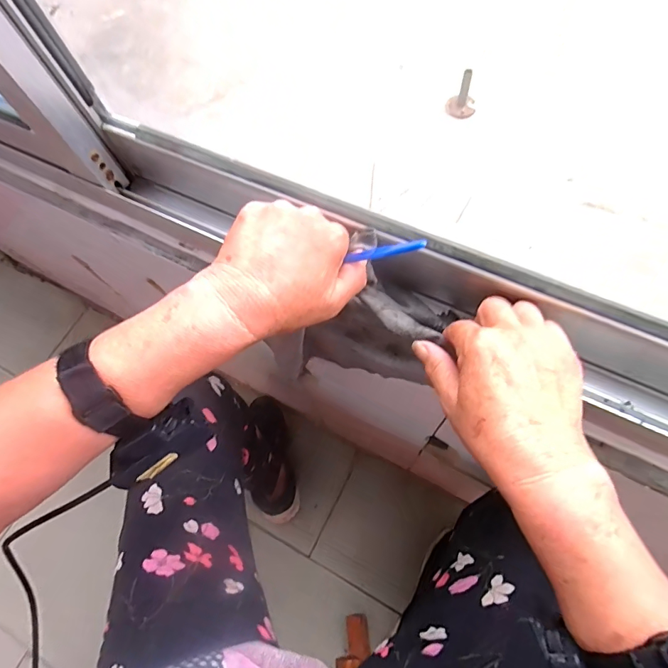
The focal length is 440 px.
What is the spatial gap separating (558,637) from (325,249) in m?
0.264

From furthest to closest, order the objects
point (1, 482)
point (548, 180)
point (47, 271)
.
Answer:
1. point (548, 180)
2. point (47, 271)
3. point (1, 482)

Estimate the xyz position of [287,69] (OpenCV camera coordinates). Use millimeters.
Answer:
(-198, -1124, 1855)

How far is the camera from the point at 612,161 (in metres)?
1.552

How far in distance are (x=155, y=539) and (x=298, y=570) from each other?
0.482 metres

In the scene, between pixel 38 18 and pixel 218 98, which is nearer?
pixel 38 18

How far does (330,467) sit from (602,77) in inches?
80.24

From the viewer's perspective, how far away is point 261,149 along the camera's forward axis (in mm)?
1655

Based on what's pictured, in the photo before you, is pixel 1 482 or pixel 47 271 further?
pixel 47 271

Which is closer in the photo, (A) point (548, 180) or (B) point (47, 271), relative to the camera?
(B) point (47, 271)

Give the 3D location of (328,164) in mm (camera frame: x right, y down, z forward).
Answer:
(-20, -628, 1617)

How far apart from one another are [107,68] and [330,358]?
207.1cm

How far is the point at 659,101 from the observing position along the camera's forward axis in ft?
5.803

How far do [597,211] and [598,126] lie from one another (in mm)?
380

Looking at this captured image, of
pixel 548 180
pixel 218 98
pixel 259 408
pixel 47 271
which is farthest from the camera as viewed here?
pixel 218 98

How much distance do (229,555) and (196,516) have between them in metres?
0.061

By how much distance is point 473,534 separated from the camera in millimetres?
515

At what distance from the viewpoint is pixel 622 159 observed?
1.557 metres

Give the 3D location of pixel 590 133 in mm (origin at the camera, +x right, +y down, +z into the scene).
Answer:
(930, -727, 1586)

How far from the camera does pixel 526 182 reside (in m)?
1.491

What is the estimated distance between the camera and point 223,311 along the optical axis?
0.915ft

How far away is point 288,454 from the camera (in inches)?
36.64

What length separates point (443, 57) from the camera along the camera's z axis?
1737mm
